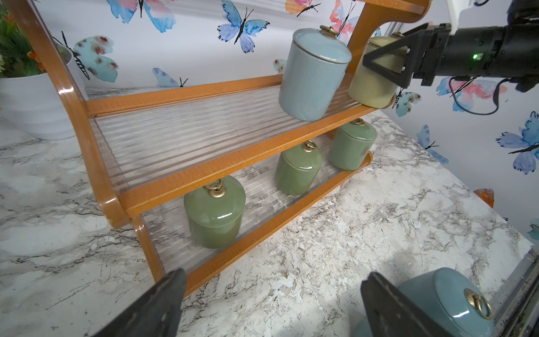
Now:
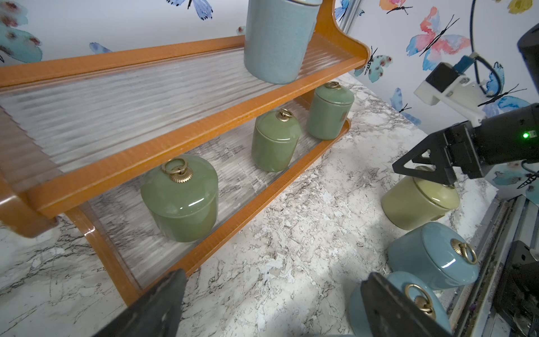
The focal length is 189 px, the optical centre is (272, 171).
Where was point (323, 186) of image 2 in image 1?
[339, 214]
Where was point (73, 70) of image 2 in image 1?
[150, 102]
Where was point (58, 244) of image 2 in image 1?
[111, 233]
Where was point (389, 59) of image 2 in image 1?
[418, 96]
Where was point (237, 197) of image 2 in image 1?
[257, 213]
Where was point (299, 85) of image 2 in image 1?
[324, 124]
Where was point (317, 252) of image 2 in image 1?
[327, 278]
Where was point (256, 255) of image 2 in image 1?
[269, 271]
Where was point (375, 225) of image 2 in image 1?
[388, 262]
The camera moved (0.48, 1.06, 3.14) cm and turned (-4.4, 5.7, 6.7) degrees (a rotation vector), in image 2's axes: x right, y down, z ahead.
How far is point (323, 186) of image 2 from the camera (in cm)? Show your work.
In image 1: (339, 214)
Lens distortion: small
With the camera's turn undone = (339, 214) rotated by (4.4, -5.7, -6.7) degrees = (321, 191)
Disparity in y = 191 - 186 = 5 px, too small to triangulate
Depth by eye ≈ 36.2 cm
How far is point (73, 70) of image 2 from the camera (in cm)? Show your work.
In image 1: (150, 102)
Lens distortion: small, but non-square pixels can throw off triangulation
Depth by eye ≈ 16.8 cm
